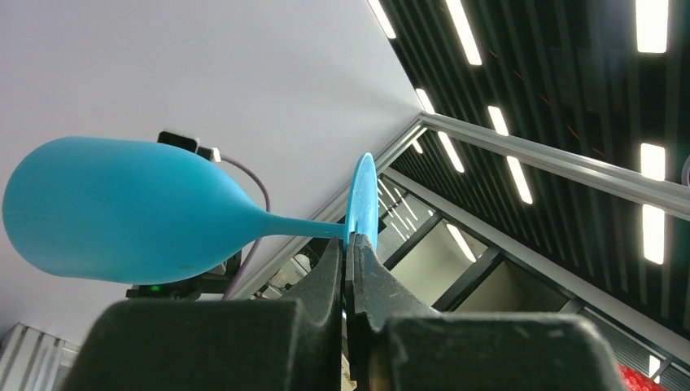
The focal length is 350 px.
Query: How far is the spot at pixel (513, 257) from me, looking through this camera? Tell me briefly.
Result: The spot at pixel (513, 257) sits about 3.90 meters away.
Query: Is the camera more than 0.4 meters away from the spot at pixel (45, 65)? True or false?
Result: true
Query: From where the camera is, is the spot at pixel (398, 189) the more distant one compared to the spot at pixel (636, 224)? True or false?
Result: true
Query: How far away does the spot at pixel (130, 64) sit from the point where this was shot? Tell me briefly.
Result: The depth is 0.59 meters.
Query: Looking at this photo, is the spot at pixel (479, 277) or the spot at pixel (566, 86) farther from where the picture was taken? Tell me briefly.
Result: Probably the spot at pixel (479, 277).
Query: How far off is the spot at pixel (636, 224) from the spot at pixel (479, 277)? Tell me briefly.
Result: Roughly 1.95 meters in a straight line.
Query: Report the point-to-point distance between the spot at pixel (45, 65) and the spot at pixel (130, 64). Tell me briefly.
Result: Around 0.12 meters, point to point.
